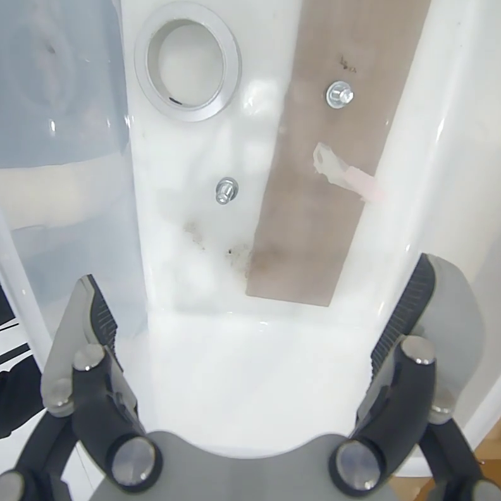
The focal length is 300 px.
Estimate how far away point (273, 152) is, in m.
0.170
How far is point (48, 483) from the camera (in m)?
0.069
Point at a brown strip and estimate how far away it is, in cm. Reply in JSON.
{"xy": [364, 33], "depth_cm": 14.0}
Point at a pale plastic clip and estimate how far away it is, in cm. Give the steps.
Location: (347, 173)
Edge pixels: (312, 154), (379, 198)
Size in the image = sqrt((379 - 312)^2 + (198 - 154)^2) = 80 px
Real size: about 4.9 cm
Distance from the camera = focal length * real size / size in the image = 300 * 4.9 / 80 = 18.4 cm
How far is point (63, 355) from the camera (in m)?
0.089
